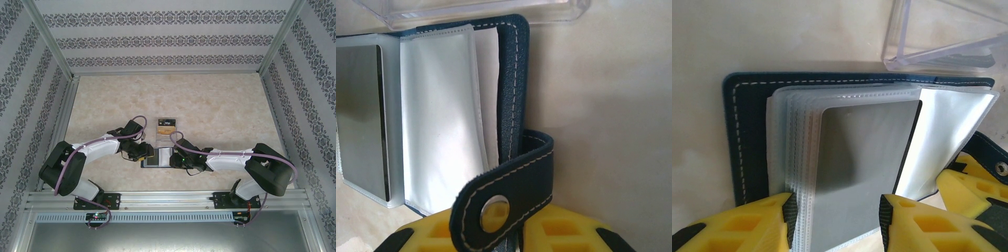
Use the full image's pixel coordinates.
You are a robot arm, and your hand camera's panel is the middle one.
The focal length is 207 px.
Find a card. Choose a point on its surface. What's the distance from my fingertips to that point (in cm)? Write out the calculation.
Where the fingertips would meet: at (505, 206), depth ≈ 9.3 cm
Card: at (360, 115), depth ≈ 11.8 cm
Forward = object depth − fingertip depth = 11.8 − 9.3 = 2.5 cm
Right of the fingertips ≈ -8.4 cm
Down from the fingertips ≈ -4.3 cm
Total distance = √(forward² + right² + down²) = √(2.5² + (-8.4)² + (-4.3)²) = 9.8 cm
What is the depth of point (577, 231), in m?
0.065
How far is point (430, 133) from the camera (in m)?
0.098
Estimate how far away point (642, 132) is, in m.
0.067
